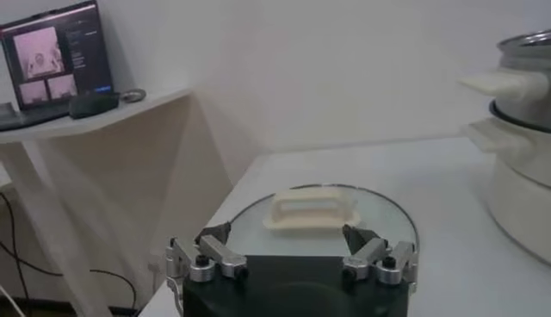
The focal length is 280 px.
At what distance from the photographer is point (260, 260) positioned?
173 millimetres

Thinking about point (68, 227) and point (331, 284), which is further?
point (68, 227)

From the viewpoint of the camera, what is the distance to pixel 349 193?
495 mm

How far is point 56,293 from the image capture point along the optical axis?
1.290m

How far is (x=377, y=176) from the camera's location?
0.534 metres

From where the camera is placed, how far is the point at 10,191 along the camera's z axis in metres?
0.989

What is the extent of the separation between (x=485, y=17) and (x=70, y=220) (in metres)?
1.378

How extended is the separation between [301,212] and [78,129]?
0.389 m

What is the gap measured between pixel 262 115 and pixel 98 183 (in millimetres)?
628

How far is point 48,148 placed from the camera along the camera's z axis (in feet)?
3.078

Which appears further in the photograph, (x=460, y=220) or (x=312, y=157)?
(x=312, y=157)

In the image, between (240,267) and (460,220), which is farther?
(460,220)

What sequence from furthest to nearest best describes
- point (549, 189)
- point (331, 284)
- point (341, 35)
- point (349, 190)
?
point (341, 35)
point (349, 190)
point (549, 189)
point (331, 284)

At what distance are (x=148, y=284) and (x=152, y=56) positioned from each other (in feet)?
2.743

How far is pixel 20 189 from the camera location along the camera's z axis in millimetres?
786

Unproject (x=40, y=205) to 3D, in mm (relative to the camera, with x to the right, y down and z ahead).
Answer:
(-685, 123, 821)

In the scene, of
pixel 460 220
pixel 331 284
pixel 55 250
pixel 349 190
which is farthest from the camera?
pixel 55 250

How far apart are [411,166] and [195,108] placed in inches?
21.35

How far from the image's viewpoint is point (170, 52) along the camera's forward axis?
71.8 centimetres

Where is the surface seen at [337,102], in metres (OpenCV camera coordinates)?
(0.147, -0.142, 0.671)

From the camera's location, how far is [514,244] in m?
0.325

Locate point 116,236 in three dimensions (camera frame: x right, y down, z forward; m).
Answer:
(-0.577, 0.265, 1.024)

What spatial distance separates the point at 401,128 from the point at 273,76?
1.070 feet
